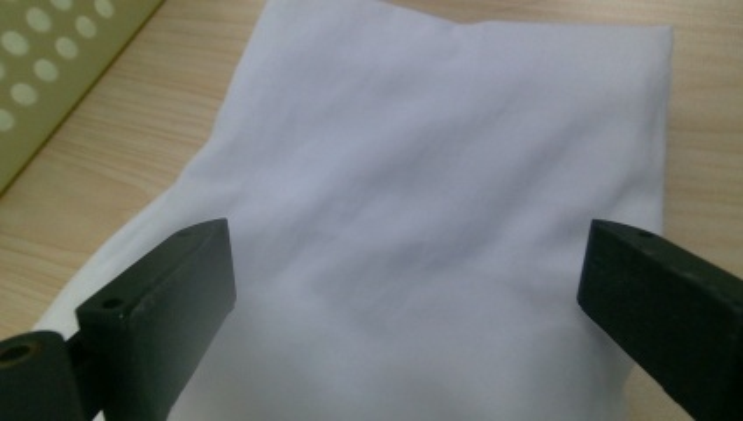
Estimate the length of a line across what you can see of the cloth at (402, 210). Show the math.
Actual size ≈ 17.7 cm
Endpoints: (142, 210), (661, 210)
Apparent size = 661 - 142 = 519 px
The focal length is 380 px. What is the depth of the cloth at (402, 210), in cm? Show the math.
Depth = focal length × actual size / apparent size = 380 × 17.7 / 519 = 13.0 cm
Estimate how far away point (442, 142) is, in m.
0.134
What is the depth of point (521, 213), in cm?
12.1
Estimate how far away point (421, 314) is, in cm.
11.4
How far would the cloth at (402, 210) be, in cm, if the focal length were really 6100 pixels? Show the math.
Depth = focal length × actual size / apparent size = 6100 × 17.7 / 519 = 208.0 cm
